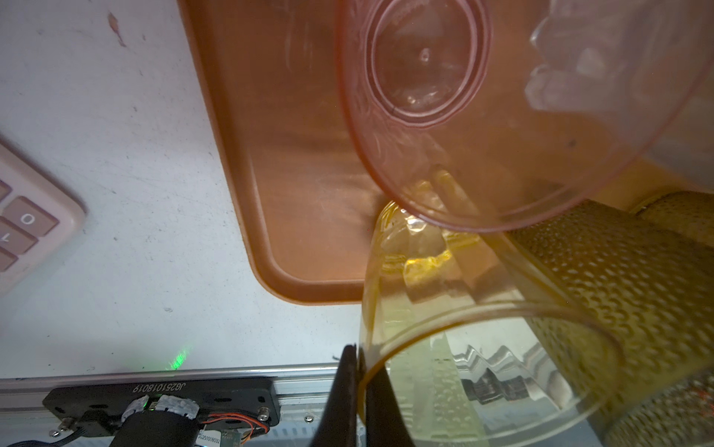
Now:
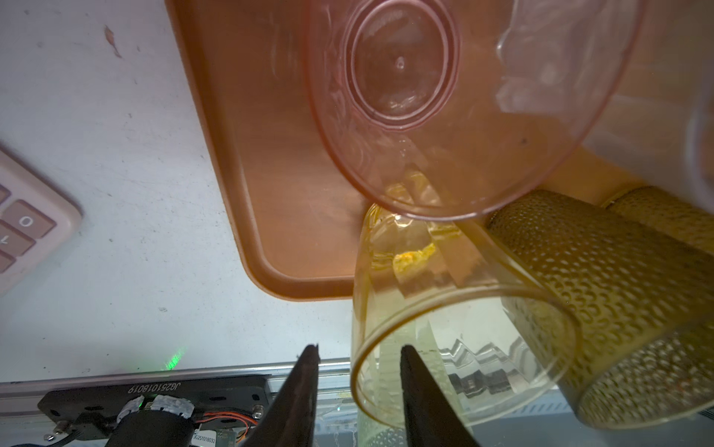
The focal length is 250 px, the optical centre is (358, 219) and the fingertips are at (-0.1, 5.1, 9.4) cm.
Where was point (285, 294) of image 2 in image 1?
[294, 297]
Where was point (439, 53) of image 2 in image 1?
[466, 44]
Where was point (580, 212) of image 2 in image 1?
[606, 219]
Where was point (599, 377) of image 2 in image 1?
[633, 407]
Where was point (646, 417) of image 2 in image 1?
[677, 443]
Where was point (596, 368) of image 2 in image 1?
[629, 397]
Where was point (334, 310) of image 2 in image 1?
[343, 314]
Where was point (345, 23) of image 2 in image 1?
[368, 10]
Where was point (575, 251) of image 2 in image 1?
[601, 263]
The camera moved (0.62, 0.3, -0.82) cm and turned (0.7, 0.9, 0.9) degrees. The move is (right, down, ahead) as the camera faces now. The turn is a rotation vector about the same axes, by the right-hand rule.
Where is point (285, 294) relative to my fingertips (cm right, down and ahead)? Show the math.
In image 1: (294, 297)
Lens distortion: small
With the camera's turn undone = (294, 297) rotated by (-0.7, -0.9, -0.9) degrees = (291, 302)
Shift in y = 302 − 294 = 8 px, too small to triangulate
Estimated depth ≈ 17.6 cm
Right of the camera ≈ -5.1 cm
Down from the camera ≈ 4.9 cm
Offset = (right, down, depth) − fingertips = (-5.1, 4.9, 17.6) − (-0.1, 5.1, 9.4) = (-5.0, -0.2, 8.2) cm
Between the fingers? no
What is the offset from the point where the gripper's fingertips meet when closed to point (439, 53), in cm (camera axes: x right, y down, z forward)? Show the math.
In image 1: (466, 44)
Lens distortion: small
With the camera's turn undone = (466, 44) rotated by (-0.7, -0.9, -0.9) degrees = (458, 48)
Shift in x = 458 − 439 = 19 px
Pixels from centre = 458 − 358 = 100 px
Depth = (focal length × move right − pixels from centre × move ahead) / shift = (250 × 0.62 − 100 × (-0.82)) / 19 = (155 − (-82)) / 19 = 237 / 19 = 12.5 cm
Right of the camera ≈ 4.1 cm
Down from the camera ≈ -7.8 cm
Offset = (right, down, depth) − fingertips = (4.1, -7.8, 12.5) − (-0.1, 5.1, 9.4) = (4.2, -12.9, 3.1) cm
Between the fingers? no
